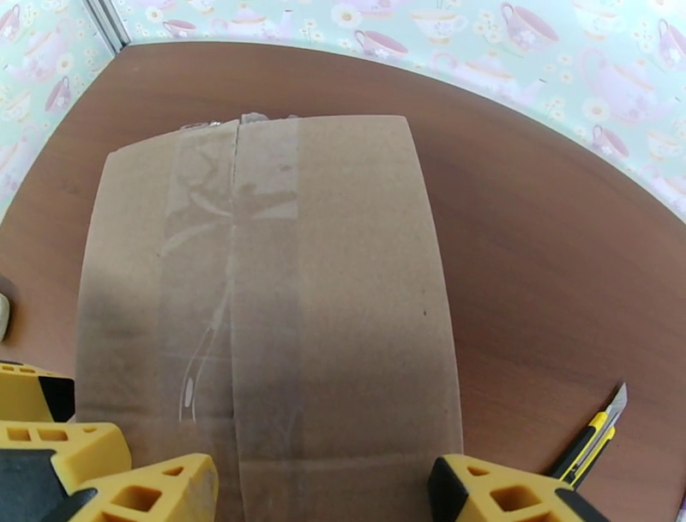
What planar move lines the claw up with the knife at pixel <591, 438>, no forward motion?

To line the gripper up with the knife at pixel <591, 438>, it should move 22 cm to the right and 13 cm down.

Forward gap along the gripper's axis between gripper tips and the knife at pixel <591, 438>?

Ignoring sideways offset, the knife at pixel <591, 438> is ahead of the fingertips along the gripper's pointing direction by 8 cm.

